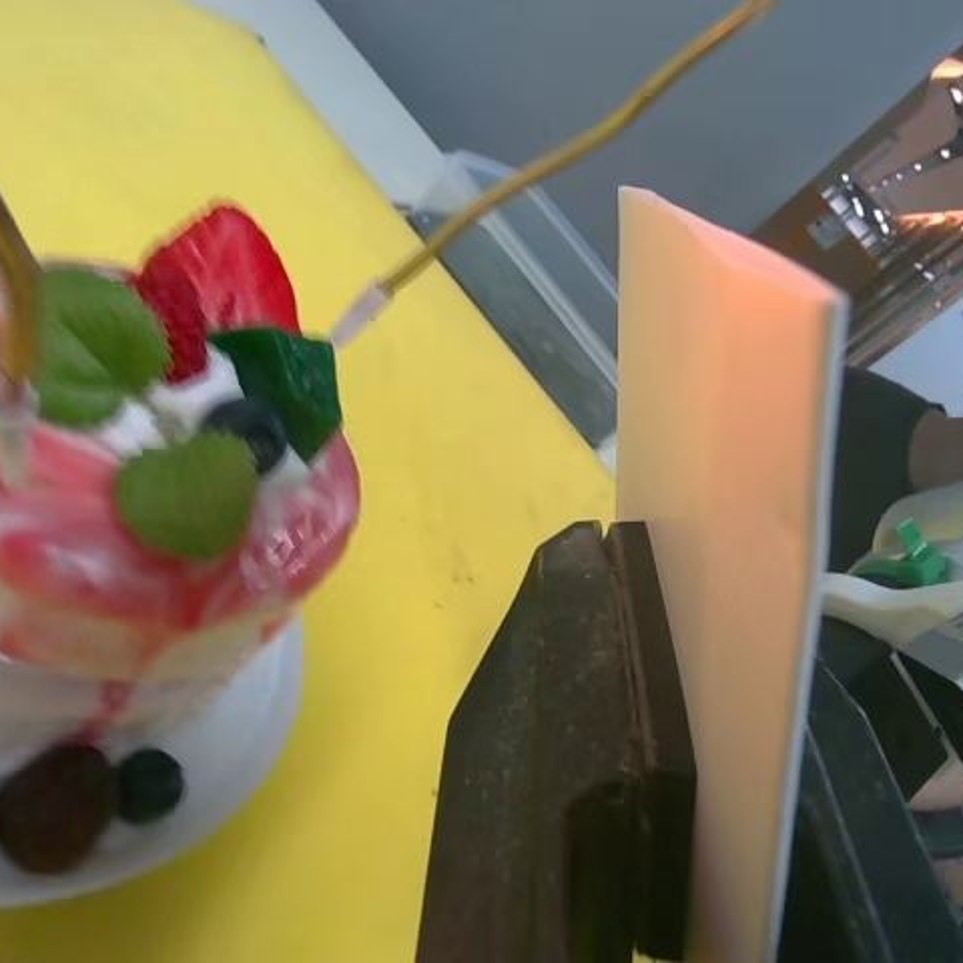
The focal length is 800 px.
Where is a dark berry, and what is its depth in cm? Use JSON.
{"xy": [151, 781], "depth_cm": 14.1}
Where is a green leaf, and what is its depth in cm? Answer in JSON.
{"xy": [183, 496], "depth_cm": 11.3}
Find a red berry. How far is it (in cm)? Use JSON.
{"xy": [165, 285], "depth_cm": 13.3}
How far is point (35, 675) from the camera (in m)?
0.119
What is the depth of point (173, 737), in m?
0.154
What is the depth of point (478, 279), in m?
0.525
